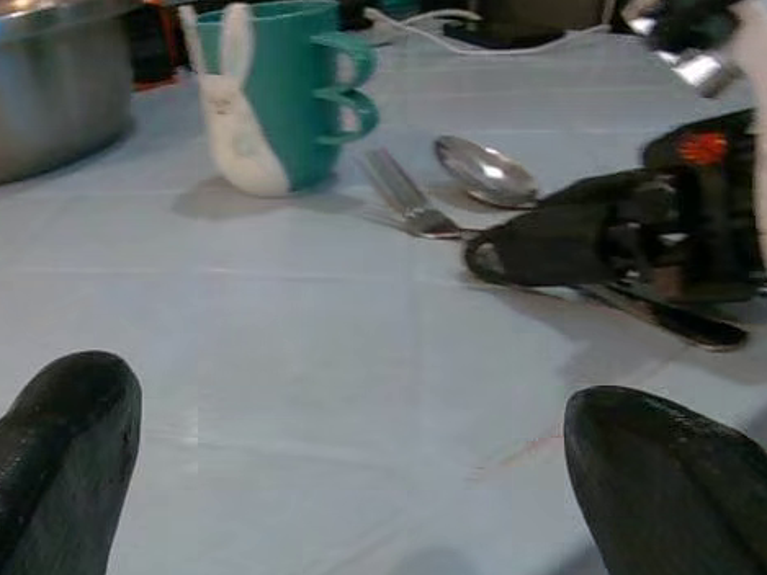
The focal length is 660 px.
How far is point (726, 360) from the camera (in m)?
0.218
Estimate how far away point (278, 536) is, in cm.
17.6
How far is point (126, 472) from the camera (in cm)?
9.9
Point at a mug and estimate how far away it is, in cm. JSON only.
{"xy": [275, 98], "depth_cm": 33.7}
